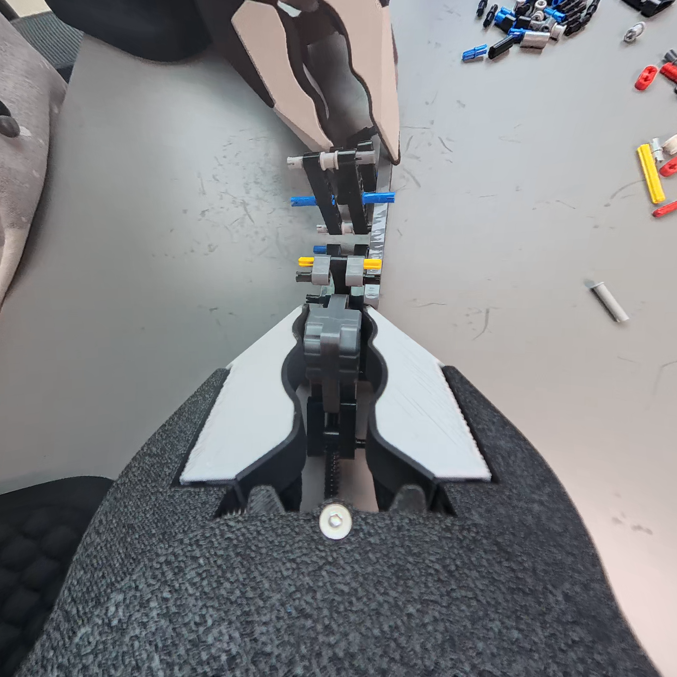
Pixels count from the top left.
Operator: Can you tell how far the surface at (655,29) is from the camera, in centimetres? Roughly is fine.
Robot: 20cm
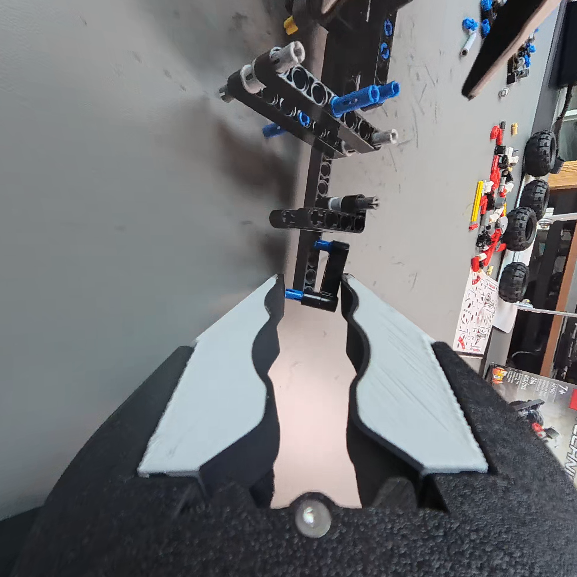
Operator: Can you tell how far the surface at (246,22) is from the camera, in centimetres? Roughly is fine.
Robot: 13cm
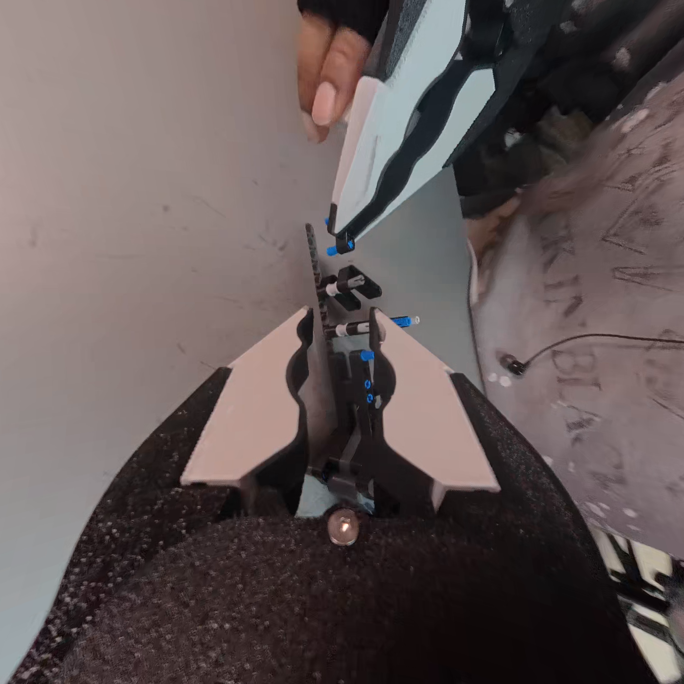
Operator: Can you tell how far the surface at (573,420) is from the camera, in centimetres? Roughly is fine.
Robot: 23cm
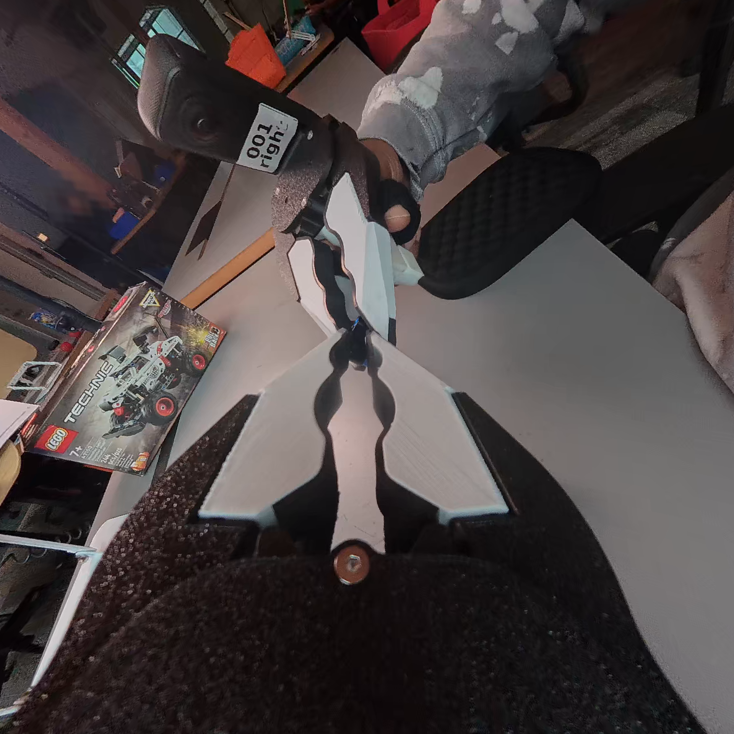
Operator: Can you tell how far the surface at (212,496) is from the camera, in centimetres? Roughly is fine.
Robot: 7cm
